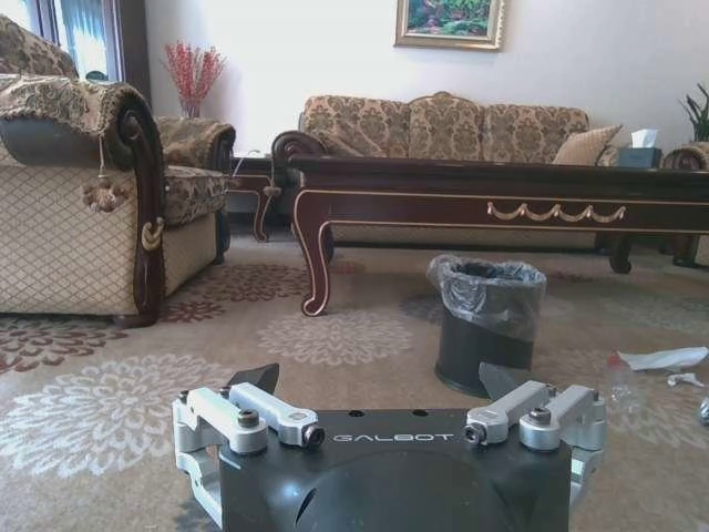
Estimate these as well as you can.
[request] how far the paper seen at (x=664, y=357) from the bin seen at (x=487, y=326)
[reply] 0.56 m.
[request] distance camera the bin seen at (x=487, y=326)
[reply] 0.91 m.
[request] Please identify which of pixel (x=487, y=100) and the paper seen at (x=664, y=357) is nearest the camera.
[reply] The paper seen at (x=664, y=357).
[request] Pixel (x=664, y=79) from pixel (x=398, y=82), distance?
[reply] 2.03 m.
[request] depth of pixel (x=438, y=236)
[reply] 2.58 m.
